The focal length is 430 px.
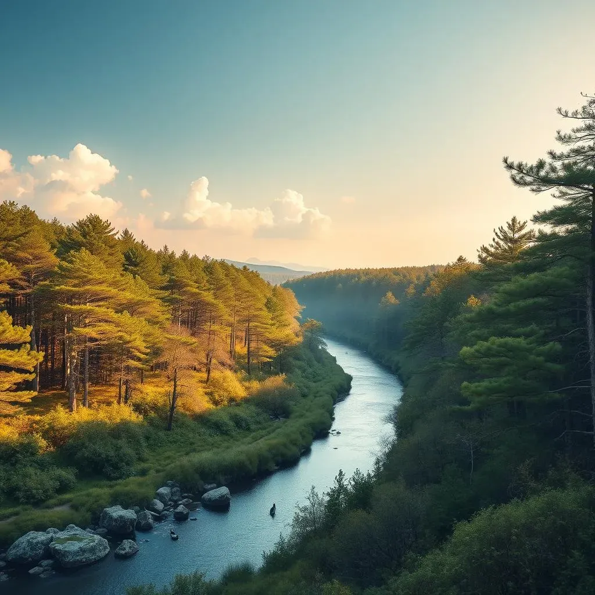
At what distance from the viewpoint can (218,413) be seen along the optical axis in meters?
44.6

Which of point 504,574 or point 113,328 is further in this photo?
point 113,328

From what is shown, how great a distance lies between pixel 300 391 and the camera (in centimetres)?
5816

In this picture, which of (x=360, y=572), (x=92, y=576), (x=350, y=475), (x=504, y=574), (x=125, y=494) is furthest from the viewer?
(x=350, y=475)

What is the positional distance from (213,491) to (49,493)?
10680mm

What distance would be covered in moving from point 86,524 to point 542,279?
94.3 feet

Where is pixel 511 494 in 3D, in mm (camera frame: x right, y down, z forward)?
(9075, 8359, 18328)

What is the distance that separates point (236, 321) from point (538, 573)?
49.9 meters

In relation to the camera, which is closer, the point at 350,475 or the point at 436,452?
the point at 436,452

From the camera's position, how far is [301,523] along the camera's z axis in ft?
76.8

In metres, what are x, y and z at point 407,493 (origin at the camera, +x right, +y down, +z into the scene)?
(5.07, 9.00, 19.84)

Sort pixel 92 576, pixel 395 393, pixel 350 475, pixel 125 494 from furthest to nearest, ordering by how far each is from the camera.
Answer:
1. pixel 395 393
2. pixel 350 475
3. pixel 125 494
4. pixel 92 576

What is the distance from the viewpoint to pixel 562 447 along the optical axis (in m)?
20.7

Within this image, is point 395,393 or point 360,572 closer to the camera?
point 360,572

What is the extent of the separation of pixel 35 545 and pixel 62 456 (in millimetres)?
8368

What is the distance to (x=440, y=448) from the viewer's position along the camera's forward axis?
2541cm

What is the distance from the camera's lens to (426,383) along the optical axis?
4509 centimetres

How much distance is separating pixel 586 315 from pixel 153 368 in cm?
4615

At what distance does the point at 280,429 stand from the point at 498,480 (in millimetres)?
27426

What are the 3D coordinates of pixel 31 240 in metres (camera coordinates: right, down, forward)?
(-20.44, -4.40, 33.16)

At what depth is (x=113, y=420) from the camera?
35656 mm

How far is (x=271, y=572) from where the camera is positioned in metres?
21.6

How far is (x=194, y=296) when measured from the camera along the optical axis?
160ft
